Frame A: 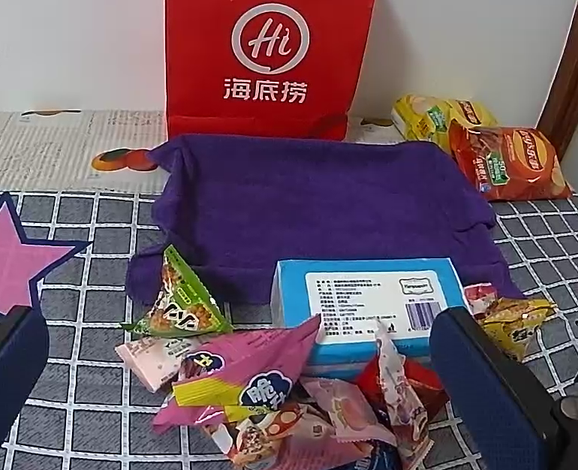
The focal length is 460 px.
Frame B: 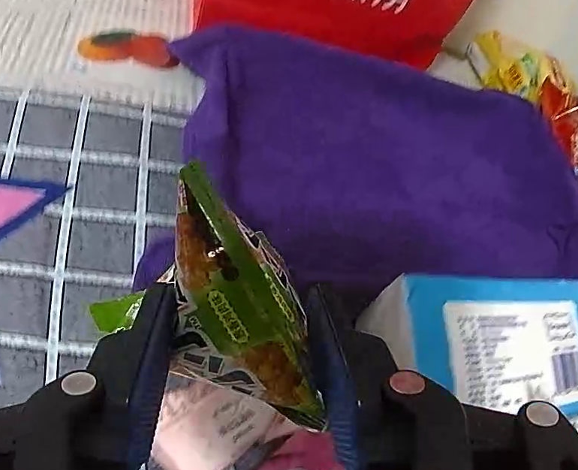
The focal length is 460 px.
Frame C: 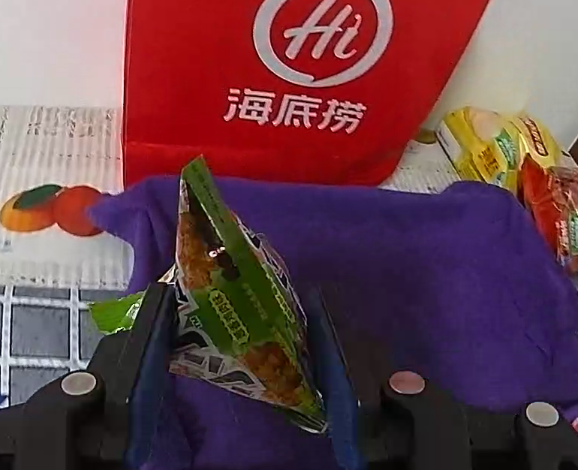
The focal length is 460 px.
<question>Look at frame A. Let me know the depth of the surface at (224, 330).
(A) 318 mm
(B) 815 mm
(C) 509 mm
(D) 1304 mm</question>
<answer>A</answer>
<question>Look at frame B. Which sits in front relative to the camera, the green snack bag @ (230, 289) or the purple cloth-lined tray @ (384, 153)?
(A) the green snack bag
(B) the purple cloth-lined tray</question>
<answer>A</answer>
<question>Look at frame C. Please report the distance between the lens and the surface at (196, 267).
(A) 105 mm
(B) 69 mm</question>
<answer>A</answer>
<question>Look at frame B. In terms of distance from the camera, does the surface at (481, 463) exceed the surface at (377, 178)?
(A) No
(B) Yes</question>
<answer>A</answer>
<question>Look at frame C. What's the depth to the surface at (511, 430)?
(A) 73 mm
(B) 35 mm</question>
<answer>A</answer>
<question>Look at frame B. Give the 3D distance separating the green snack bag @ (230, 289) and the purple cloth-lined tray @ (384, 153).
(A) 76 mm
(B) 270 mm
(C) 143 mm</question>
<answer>B</answer>
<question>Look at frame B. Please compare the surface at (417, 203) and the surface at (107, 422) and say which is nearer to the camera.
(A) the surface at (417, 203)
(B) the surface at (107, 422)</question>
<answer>B</answer>
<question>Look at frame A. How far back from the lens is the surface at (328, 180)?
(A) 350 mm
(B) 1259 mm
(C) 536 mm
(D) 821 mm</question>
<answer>C</answer>
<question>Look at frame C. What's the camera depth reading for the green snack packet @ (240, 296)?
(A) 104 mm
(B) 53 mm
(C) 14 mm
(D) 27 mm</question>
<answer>A</answer>
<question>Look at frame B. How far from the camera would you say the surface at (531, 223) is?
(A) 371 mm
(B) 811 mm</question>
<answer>A</answer>
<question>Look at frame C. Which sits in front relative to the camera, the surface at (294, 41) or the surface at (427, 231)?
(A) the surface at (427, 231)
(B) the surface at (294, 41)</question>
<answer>B</answer>
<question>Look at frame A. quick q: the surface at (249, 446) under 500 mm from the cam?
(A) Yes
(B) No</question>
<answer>A</answer>
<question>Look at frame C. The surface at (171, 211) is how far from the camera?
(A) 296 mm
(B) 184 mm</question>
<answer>A</answer>
